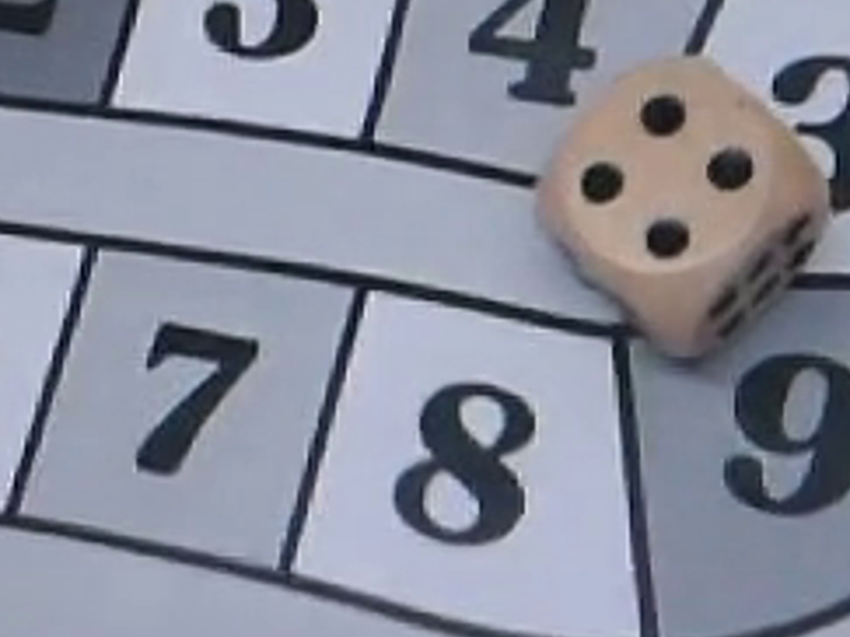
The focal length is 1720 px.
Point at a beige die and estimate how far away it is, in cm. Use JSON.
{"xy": [683, 211], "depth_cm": 21.6}
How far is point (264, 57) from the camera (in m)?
0.271
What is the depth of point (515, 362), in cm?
24.8
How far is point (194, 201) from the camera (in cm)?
26.9
